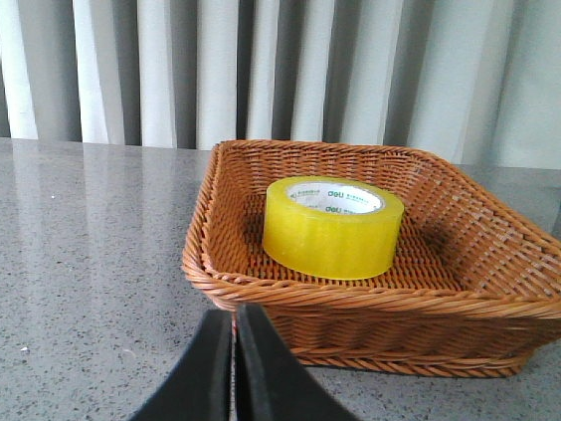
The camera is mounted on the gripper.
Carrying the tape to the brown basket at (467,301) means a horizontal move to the right in the frame.
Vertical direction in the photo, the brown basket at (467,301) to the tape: up.
